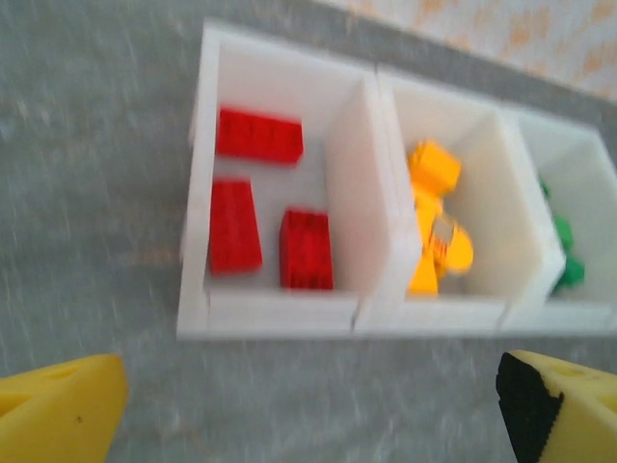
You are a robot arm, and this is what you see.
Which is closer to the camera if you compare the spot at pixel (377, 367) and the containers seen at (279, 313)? containers seen at (279, 313)
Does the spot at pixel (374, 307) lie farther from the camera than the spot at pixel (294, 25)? Nope
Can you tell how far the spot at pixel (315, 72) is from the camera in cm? 25.8
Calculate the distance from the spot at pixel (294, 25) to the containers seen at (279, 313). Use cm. 30.4
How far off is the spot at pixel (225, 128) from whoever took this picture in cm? 27.3
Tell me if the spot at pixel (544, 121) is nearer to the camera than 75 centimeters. Yep
